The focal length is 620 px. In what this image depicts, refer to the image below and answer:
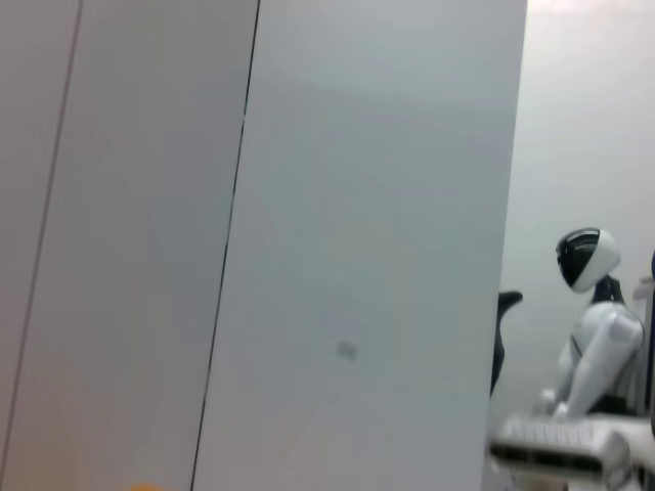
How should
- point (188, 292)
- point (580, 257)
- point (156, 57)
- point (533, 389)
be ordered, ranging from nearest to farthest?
1. point (156, 57)
2. point (188, 292)
3. point (580, 257)
4. point (533, 389)

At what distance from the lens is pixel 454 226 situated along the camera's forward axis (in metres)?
0.881

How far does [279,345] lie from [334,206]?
216 mm

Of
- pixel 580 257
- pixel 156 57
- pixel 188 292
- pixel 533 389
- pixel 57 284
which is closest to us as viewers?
pixel 57 284

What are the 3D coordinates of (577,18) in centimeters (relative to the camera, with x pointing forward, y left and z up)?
(253.2, -103.4, 92.4)

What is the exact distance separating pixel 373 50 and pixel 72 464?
0.669m

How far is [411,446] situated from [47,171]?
0.590 meters

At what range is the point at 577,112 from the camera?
2.463 metres

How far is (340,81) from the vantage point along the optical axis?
0.920 m

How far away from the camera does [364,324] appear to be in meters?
0.881

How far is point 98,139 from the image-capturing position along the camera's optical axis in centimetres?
59.5

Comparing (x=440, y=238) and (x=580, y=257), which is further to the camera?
(x=580, y=257)

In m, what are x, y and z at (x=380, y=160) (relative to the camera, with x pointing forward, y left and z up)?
(0.901, -0.086, 0.128)

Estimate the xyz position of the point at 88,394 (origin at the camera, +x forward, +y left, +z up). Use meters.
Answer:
(0.620, 0.229, -0.145)

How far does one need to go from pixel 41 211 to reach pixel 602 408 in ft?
5.731

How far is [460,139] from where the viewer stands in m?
0.891

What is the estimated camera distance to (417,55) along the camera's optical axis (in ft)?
2.986

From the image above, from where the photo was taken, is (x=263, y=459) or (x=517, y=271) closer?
(x=263, y=459)

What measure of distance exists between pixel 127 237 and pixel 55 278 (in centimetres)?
11.7

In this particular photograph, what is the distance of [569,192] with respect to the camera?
7.977 feet

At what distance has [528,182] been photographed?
245.6 centimetres

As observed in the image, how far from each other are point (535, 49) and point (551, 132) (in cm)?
35.5

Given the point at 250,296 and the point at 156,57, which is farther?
the point at 250,296
